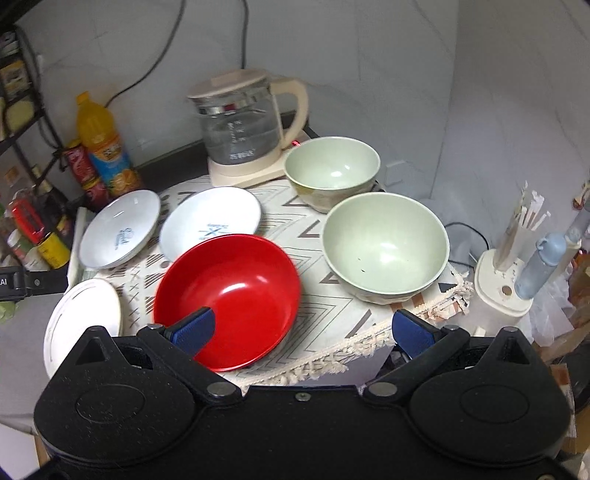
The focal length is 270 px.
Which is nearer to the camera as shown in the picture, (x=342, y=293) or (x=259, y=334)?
(x=259, y=334)

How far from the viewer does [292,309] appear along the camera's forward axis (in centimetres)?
25.5

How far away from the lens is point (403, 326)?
115 millimetres

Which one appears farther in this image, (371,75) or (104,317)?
(371,75)

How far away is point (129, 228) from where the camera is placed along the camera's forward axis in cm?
47.0

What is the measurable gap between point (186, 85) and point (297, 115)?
0.257 m

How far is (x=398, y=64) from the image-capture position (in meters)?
0.619

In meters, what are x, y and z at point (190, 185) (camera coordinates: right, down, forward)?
(-0.234, -0.118, 0.527)

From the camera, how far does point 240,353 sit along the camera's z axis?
282 millimetres

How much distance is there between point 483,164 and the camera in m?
0.759

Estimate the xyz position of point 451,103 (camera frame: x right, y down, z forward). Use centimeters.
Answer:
(52.4, -49.4, 77.6)

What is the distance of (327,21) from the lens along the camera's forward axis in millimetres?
479

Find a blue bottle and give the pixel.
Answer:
[537, 273]

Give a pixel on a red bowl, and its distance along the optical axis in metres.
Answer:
(236, 292), 0.333 metres

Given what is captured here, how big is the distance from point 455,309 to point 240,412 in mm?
362

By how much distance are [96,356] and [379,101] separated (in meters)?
0.821

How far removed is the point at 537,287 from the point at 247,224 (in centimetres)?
67.6

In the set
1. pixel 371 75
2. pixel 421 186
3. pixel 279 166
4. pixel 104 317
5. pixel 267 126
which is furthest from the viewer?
pixel 421 186

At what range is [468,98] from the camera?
2.274 feet
